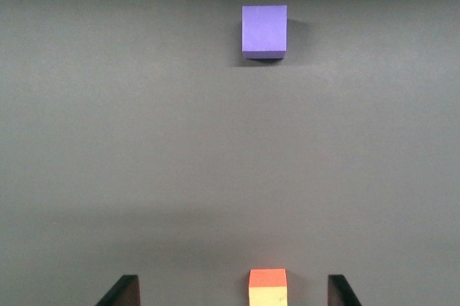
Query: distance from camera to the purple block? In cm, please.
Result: About 44.8 cm.
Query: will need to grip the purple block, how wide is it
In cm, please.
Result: About 6.2 cm.
